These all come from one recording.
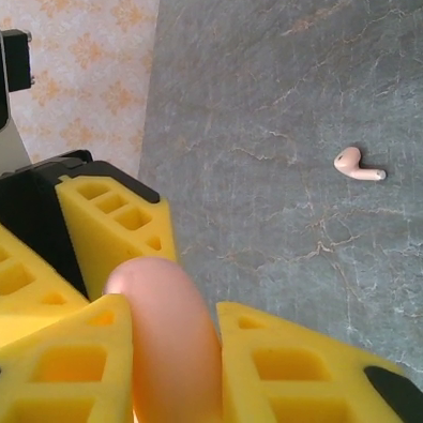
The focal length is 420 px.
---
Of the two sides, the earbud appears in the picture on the right.
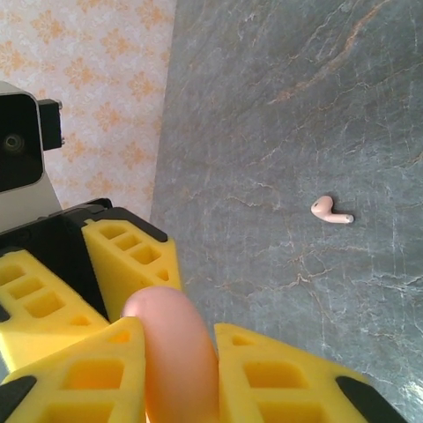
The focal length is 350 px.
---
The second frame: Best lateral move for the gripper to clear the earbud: left.
